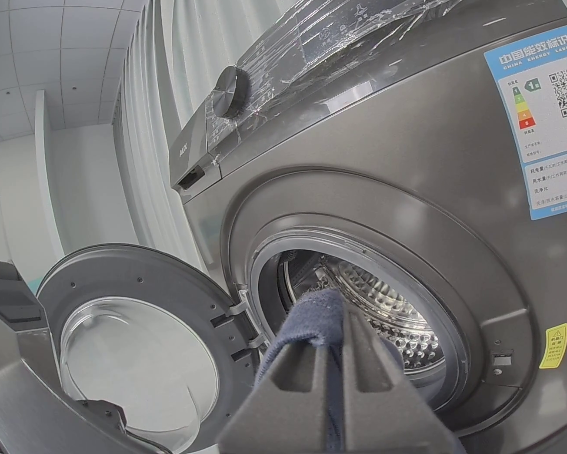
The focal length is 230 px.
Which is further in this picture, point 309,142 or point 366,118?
point 309,142

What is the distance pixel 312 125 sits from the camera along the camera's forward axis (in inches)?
7.01

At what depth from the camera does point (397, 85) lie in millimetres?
118

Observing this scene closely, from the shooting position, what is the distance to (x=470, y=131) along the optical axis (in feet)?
0.324

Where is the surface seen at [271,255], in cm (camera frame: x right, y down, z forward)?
(-1.6, 3.8, 30.0)

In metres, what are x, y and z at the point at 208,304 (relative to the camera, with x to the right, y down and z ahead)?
(-0.133, 0.137, 0.392)

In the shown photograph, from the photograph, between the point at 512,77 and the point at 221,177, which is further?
the point at 221,177

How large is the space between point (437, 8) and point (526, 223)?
0.151 metres

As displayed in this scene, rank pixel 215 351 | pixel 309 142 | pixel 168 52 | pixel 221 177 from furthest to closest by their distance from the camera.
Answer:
pixel 168 52 > pixel 215 351 > pixel 221 177 > pixel 309 142

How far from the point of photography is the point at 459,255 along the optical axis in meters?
0.137

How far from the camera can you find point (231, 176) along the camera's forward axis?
0.291 m

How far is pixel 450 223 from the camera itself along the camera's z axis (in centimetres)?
13.3

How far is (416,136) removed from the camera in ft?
0.409

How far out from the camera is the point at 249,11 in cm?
73.9

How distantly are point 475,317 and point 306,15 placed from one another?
0.304 meters

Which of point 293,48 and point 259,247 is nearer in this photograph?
point 293,48

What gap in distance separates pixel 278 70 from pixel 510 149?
0.198 meters

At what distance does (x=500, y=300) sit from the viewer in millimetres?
123

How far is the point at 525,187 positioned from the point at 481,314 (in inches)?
4.49

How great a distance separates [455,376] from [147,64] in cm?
218.6

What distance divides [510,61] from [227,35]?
3.925 ft

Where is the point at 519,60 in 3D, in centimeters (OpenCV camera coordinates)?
(13.1, -9.0, 5.9)

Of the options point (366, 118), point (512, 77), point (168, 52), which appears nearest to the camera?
point (512, 77)
